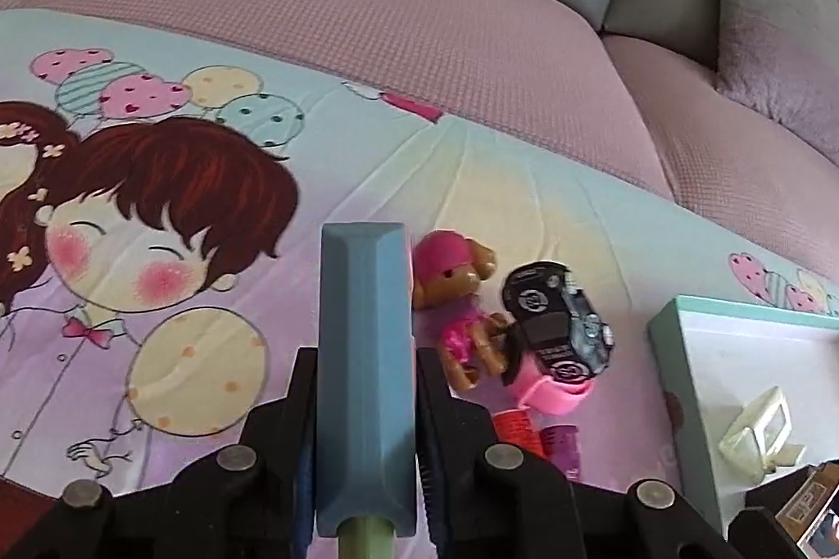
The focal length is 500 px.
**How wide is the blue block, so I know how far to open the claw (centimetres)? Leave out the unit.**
1.8

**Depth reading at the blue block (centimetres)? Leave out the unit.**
9.6

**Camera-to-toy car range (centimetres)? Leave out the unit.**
20.3

